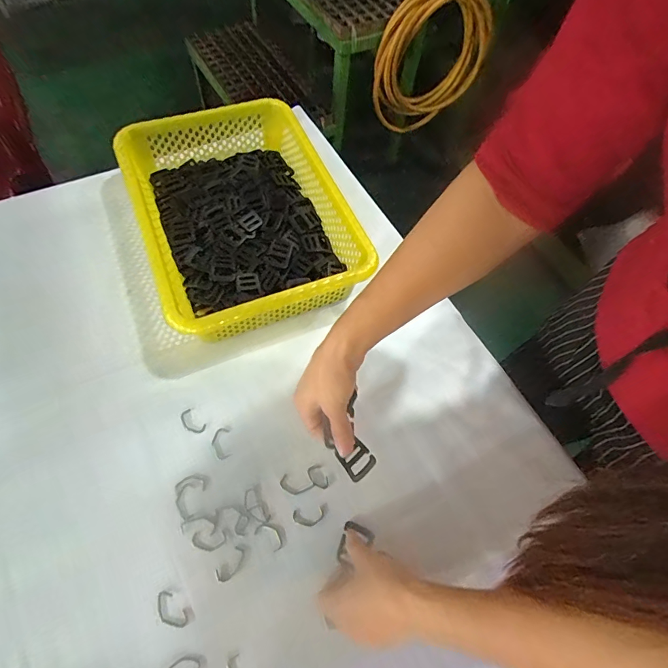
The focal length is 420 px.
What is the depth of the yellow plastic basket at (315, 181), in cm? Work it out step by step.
Opposite edges: (217, 108), (280, 321)
True size: about 30.8 cm
Apparent size = sqrt((280 - 217)^2 + (321 - 108)^2) = 222 px
Distance from the camera = focal length * true size / apparent size = 420 * 30.8 / 222 = 58.3 cm
